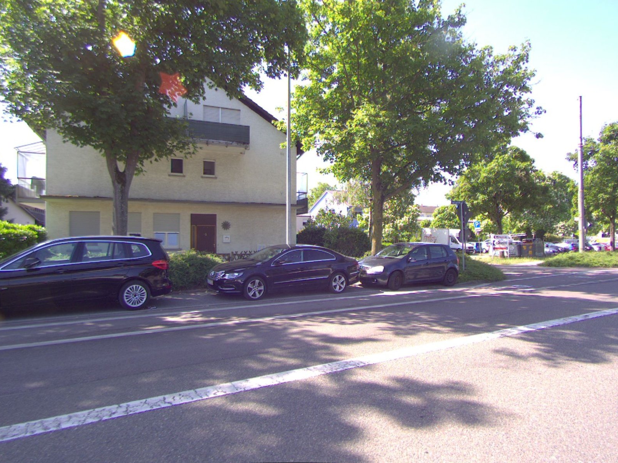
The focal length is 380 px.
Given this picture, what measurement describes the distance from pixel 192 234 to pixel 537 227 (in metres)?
66.9

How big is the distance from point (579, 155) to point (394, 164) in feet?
51.9

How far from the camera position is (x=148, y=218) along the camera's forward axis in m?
18.3

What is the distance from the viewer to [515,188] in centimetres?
3303

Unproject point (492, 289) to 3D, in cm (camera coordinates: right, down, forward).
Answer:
(546, 166, 1153)

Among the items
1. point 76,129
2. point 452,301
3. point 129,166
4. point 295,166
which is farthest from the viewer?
point 295,166

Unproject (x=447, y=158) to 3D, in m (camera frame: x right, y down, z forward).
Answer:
(5.29, -2.68, 14.81)

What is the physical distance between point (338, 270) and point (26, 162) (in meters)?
16.7

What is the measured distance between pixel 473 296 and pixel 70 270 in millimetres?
9513

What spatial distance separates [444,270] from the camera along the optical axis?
13568 millimetres

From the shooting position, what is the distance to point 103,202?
690 inches

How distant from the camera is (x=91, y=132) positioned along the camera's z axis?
1003 centimetres

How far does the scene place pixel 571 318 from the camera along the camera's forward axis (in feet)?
23.1

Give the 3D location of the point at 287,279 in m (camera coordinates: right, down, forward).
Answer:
(-0.59, 1.26, 10.43)

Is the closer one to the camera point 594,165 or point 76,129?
point 76,129

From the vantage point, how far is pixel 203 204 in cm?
1938

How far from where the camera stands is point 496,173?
3008 centimetres

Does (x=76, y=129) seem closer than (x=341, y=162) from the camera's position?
Yes

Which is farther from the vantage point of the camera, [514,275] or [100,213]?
[100,213]

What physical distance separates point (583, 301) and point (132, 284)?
1015 cm

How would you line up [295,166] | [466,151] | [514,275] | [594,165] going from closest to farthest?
[466,151] < [514,275] < [295,166] < [594,165]

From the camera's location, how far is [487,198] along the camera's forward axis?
3350 cm

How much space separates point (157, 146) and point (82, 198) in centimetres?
807
